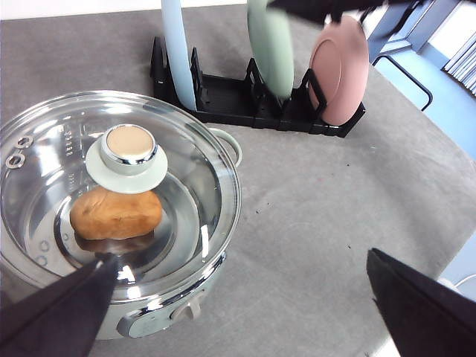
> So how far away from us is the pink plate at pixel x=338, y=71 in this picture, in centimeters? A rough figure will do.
The camera is 60 cm from the pink plate at pixel x=338, y=71.
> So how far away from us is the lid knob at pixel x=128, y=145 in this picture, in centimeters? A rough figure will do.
The camera is 29 cm from the lid knob at pixel x=128, y=145.
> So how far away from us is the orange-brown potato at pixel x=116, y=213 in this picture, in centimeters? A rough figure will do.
The camera is 36 cm from the orange-brown potato at pixel x=116, y=213.
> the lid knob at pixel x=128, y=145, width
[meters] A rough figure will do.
The lid knob at pixel x=128, y=145: about 0.06 m.
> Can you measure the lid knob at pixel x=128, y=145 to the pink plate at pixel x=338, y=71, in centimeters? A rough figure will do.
About 43 cm.
